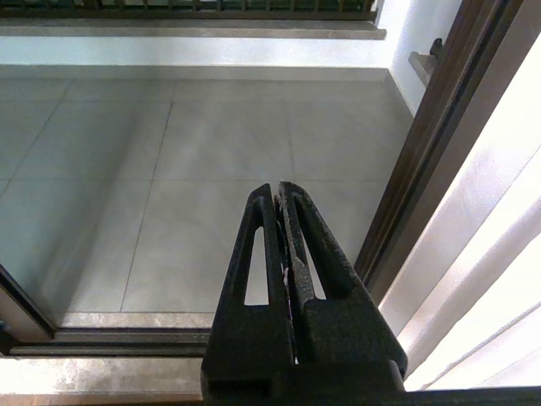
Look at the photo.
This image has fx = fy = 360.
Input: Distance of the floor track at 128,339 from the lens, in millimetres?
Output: Roughly 1004 mm.
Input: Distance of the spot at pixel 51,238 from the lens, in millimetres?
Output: Roughly 1219 mm.
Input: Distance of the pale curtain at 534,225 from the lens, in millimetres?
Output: Roughly 404 mm.
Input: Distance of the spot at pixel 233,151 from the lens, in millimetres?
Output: Roughly 1571 mm.
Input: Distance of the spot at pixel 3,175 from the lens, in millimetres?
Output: Roughly 1387 mm.
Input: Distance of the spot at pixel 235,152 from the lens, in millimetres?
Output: Roughly 1566 mm.
